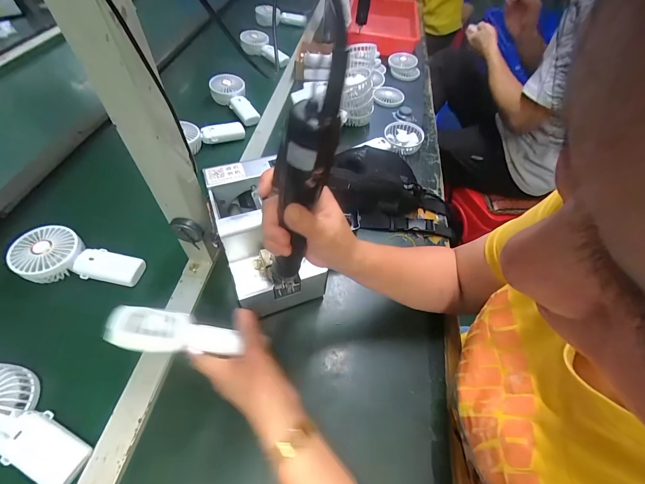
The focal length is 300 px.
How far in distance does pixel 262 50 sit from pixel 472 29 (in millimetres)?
583

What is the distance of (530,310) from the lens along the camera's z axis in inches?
10.33

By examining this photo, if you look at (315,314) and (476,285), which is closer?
(476,285)

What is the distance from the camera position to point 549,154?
75.7 cm

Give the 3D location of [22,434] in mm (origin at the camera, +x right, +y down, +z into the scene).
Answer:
(-329, 211, 329)

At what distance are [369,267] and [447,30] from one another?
1434 millimetres

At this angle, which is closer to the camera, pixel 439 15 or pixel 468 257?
pixel 468 257

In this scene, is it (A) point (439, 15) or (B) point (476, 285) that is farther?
(A) point (439, 15)

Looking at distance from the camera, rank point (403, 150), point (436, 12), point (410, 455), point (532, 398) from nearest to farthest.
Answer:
point (532, 398) < point (410, 455) < point (403, 150) < point (436, 12)

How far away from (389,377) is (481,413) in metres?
0.169

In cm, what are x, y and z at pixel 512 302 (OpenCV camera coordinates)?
(17.5, 5.6, 27.7)

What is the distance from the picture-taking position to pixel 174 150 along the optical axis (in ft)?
1.112

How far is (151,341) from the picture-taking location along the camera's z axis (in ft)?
1.108

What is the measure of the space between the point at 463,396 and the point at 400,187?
337mm

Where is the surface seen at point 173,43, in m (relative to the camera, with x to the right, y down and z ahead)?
(-0.464, -0.617, 0.930)

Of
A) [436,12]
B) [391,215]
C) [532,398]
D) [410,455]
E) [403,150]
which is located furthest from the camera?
[436,12]

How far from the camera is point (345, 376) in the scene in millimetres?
432

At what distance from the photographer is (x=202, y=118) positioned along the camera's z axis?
805 mm

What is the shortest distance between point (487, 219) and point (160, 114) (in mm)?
892

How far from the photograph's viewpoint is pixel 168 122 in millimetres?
306

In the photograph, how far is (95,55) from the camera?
0.786ft

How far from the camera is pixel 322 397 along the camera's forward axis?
42.2 cm

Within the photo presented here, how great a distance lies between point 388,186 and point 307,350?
0.985 feet
